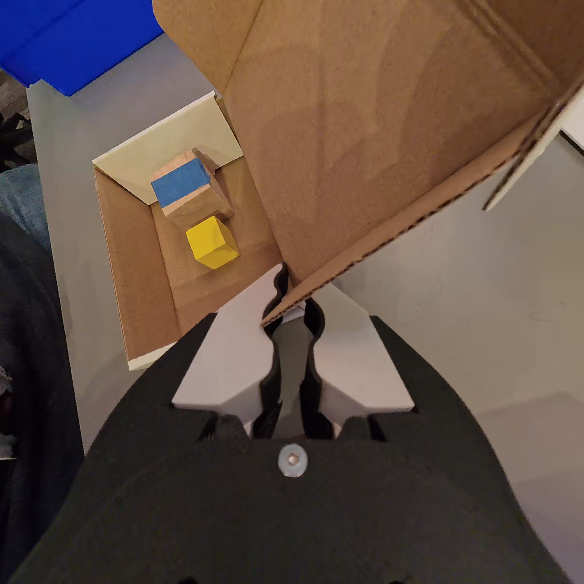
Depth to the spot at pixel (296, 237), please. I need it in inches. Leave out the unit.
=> 4.9
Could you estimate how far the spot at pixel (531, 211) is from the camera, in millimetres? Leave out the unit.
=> 156
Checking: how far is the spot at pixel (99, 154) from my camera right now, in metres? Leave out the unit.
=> 0.262
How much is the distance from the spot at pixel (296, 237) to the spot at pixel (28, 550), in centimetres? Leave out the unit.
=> 32.6
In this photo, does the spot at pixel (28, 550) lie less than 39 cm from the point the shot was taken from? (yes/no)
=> Yes.
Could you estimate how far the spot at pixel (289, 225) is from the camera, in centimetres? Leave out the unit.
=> 12.6
